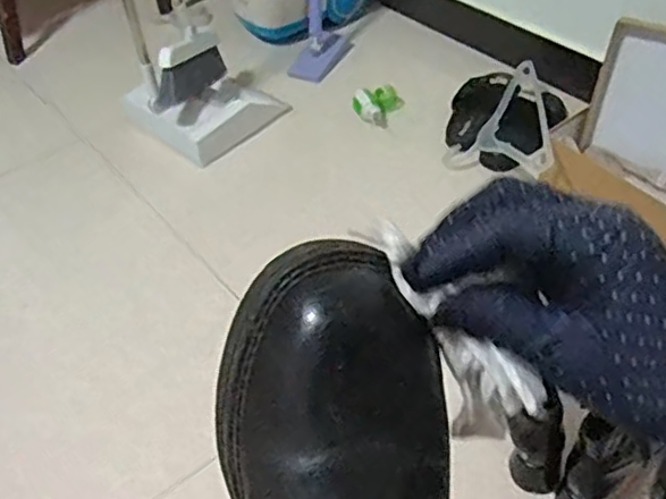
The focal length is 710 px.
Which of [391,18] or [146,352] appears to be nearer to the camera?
[146,352]

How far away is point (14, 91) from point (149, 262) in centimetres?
119.9

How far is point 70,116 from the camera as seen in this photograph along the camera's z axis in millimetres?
1677

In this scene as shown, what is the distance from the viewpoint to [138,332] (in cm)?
115.9

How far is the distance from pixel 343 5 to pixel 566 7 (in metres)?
0.58

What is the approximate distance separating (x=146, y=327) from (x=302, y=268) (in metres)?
0.93

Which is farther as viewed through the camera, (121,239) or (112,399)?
(121,239)

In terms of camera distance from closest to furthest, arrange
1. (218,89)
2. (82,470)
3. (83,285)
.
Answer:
1. (82,470)
2. (83,285)
3. (218,89)

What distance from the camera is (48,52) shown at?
68.16 inches

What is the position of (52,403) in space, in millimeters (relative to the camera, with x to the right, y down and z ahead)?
(-421, 231, 1069)

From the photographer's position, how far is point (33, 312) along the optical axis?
3.880 feet

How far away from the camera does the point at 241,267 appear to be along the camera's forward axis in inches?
50.49

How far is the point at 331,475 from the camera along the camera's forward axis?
0.27 m

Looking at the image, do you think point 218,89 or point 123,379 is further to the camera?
point 218,89

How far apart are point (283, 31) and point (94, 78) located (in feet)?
1.56

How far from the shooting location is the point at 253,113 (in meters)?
1.48

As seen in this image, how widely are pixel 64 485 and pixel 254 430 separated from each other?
79.5cm

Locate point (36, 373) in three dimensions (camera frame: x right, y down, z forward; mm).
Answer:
(-461, 193, 1107)

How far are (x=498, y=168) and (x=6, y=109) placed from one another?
1.54 meters

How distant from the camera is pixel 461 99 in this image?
58.35 inches

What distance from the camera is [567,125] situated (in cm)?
133.1

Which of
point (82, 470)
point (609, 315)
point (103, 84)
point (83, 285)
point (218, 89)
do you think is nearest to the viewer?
point (609, 315)

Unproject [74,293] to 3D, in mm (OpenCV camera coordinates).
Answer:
(-441, 75, 1214)
